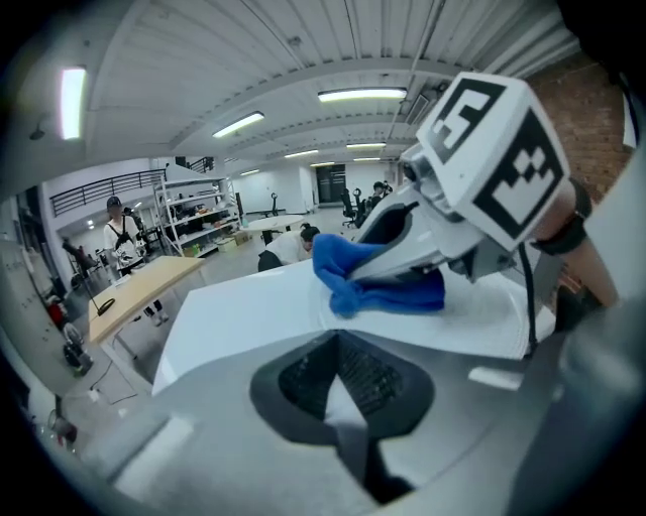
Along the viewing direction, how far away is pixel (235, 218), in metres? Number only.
3.908
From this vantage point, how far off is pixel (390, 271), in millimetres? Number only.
121
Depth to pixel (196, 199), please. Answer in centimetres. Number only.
273.6
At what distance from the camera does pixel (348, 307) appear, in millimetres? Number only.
140
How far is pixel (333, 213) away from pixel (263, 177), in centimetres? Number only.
296.7
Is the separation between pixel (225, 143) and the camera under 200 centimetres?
no
